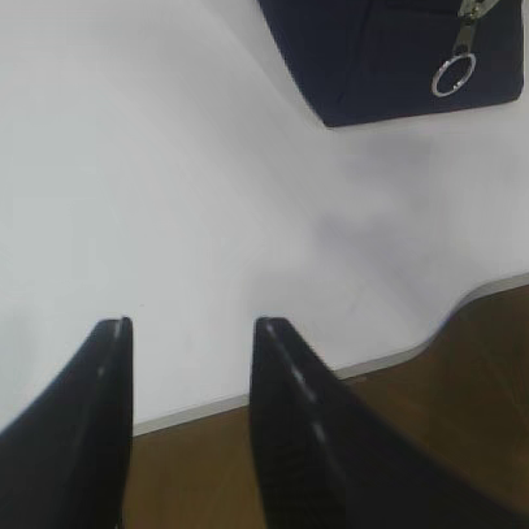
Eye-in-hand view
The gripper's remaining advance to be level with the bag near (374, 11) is 11.4 inches.
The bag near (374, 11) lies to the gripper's right.
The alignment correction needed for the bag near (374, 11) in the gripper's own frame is 4.3 inches right and 1.5 inches up.
